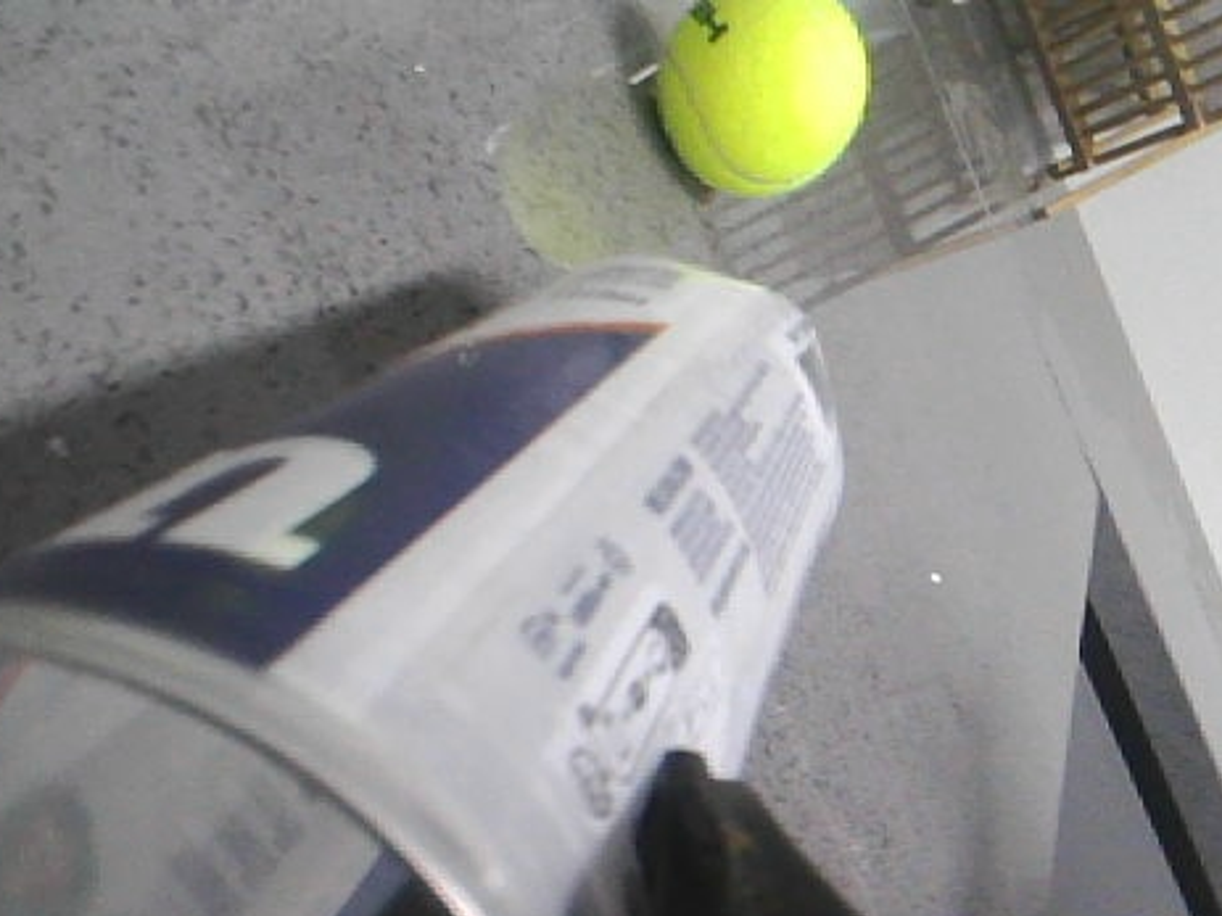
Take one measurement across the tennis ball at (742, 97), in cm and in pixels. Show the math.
True span ≈ 6.5 cm
Endpoints: (658, 97), (867, 97)
Apparent span = 867 - 658 = 209 px
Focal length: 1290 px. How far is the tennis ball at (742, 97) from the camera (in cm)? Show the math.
Depth = focal length · true span / apparent span = 1290 · 6.5 / 209 = 40.1 cm
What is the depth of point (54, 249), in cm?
19.1
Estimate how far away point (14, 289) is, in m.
0.183
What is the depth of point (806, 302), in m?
0.497
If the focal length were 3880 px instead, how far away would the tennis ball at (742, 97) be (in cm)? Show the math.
Depth = focal length · true span / apparent span = 3880 · 6.5 / 209 = 120.7 cm
